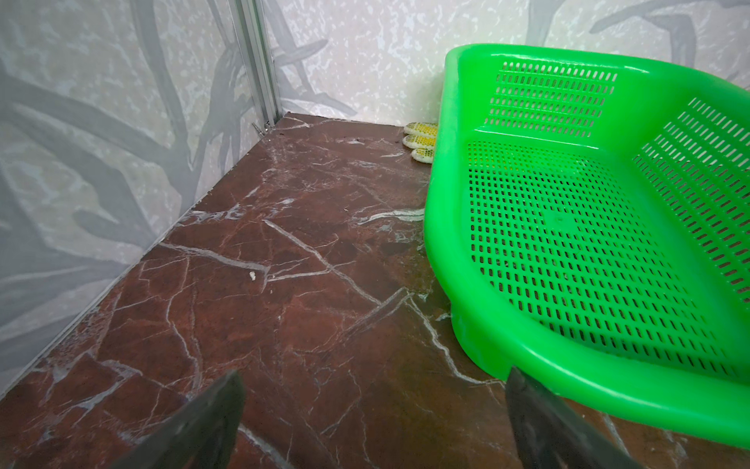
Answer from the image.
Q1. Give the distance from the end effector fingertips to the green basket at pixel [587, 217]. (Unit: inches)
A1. 11.1 in

